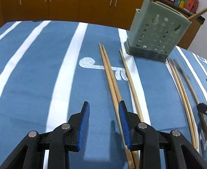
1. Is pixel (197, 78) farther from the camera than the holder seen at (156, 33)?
Yep.
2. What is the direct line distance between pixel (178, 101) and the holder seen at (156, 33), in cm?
16.5 cm.
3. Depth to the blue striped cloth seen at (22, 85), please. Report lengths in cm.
16.5 cm.
